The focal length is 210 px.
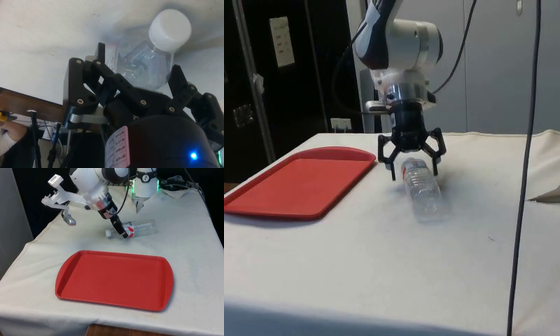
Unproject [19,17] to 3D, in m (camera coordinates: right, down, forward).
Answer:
(-0.107, -0.081, 0.247)

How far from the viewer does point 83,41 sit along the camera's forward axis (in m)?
0.275

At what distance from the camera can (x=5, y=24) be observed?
0.262 m

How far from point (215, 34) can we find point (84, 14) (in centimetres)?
14.1

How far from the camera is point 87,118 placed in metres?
0.147

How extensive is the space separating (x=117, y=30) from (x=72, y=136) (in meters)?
1.444

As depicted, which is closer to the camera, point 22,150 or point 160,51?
point 160,51

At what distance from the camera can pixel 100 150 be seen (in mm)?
1512

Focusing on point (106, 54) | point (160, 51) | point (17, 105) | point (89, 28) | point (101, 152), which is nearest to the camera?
point (160, 51)

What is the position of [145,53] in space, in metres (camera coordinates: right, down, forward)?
(0.033, -0.035, 0.218)

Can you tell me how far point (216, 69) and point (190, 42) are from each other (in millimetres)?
81

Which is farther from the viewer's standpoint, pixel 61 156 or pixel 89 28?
pixel 61 156

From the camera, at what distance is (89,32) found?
255 millimetres

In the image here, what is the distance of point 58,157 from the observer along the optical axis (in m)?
1.507

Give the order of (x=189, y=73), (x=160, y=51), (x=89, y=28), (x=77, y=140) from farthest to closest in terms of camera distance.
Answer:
(x=77, y=140) > (x=189, y=73) > (x=89, y=28) > (x=160, y=51)

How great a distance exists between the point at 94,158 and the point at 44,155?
361mm

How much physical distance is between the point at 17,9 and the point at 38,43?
6.9 cm

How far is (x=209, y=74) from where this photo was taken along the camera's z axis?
12.63 inches

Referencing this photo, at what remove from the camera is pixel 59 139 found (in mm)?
1620

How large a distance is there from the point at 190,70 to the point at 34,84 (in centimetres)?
32.5

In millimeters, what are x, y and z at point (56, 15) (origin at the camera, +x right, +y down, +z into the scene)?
(-62, -79, 233)

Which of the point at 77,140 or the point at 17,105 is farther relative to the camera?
the point at 77,140

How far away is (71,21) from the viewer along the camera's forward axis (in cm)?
24.0
